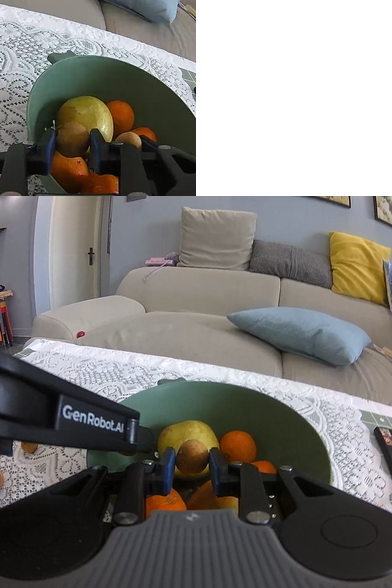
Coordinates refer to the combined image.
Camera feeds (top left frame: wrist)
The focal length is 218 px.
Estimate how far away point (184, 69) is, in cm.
51.9
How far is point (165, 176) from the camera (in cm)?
7.6
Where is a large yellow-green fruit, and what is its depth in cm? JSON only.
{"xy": [88, 112], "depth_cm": 21.3}
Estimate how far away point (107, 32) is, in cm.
50.9
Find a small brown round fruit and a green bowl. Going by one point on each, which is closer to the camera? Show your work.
Small brown round fruit: at (72, 141), depth ≈ 13.8 cm
Green bowl: at (120, 77), depth ≈ 26.7 cm
Comparison: 13.8 < 26.7
Closer: small brown round fruit
